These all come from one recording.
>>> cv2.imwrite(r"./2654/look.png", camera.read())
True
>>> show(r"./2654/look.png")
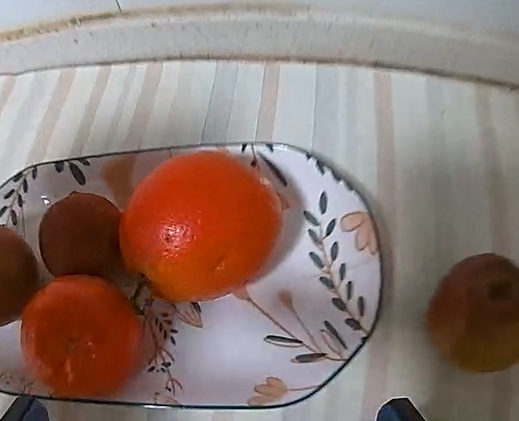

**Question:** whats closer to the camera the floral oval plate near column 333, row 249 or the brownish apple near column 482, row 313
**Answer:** brownish apple

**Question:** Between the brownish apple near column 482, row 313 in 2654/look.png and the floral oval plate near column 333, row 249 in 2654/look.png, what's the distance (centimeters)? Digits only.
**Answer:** 9.6

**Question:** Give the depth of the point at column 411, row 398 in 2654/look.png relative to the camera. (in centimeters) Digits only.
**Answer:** 24.0

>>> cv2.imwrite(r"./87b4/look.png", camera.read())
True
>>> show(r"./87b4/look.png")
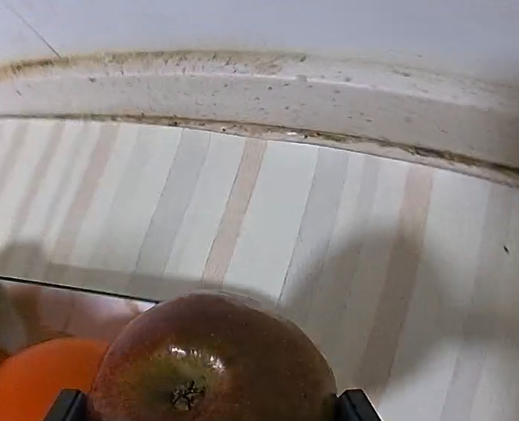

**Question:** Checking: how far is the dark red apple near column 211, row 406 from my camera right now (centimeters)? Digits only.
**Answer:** 8.9

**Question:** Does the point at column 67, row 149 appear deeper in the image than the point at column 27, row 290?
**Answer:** Yes.

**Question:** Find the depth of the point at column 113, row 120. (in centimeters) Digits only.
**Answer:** 27.6

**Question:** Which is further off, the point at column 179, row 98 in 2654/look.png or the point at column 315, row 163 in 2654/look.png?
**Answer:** point at column 179, row 98 in 2654/look.png

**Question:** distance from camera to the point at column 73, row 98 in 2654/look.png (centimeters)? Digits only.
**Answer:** 35.8

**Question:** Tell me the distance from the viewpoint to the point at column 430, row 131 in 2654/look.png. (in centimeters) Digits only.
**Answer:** 31.9

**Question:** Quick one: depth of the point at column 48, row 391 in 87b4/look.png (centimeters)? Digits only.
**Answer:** 13.7

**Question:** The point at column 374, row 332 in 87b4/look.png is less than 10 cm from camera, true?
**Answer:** No.

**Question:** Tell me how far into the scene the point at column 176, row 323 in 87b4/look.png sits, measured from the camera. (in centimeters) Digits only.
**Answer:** 10.0

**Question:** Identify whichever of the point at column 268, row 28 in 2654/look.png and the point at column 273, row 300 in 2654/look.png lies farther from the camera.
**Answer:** point at column 268, row 28 in 2654/look.png

